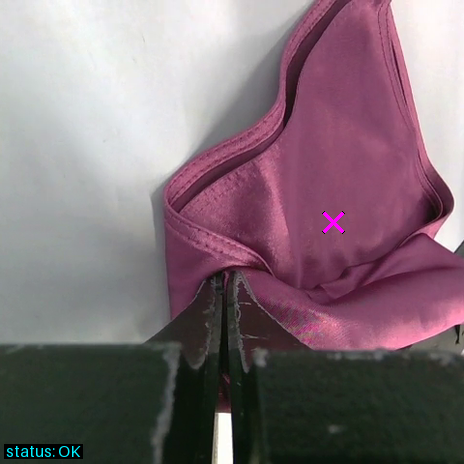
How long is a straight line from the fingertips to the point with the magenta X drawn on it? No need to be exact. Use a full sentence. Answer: Right now, the point with the magenta X drawn on it is 87 mm from the gripper tips.
